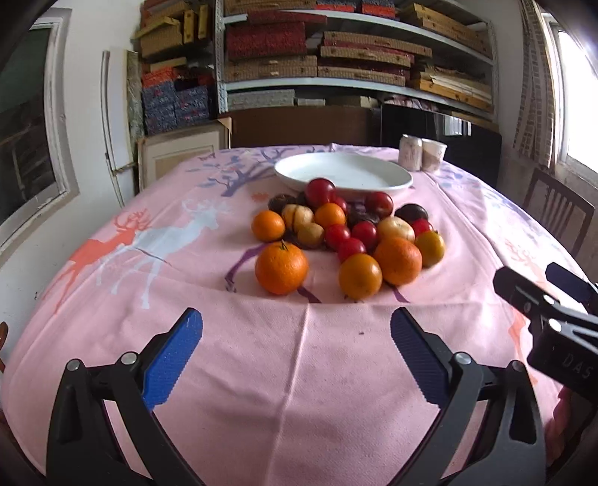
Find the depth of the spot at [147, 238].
270 millimeters or so.
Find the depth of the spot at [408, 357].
84 millimeters or so.
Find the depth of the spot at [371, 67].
996 millimeters or so.
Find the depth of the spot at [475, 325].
145 millimeters or so.
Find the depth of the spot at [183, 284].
202 millimeters or so.
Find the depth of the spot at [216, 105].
1145 millimeters or so.
